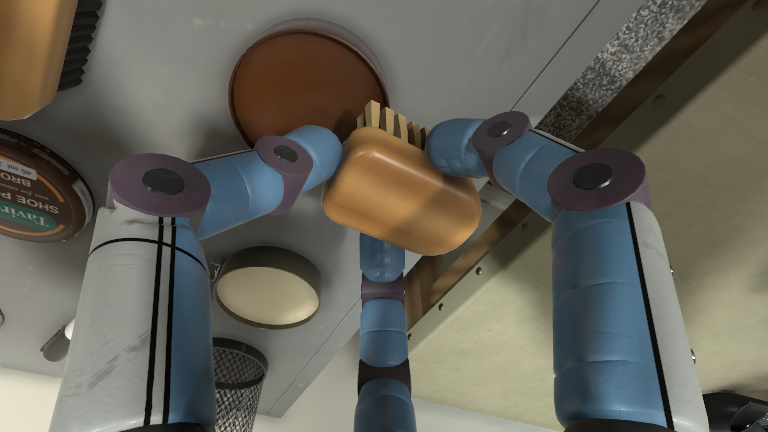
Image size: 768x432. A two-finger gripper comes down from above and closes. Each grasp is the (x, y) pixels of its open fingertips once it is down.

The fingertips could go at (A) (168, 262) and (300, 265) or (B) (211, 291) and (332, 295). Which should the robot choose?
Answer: B

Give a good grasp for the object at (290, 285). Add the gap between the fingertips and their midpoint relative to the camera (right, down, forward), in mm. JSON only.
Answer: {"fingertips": [[206, 269], [331, 294]], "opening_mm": 90, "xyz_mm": [-82, 49, 273]}

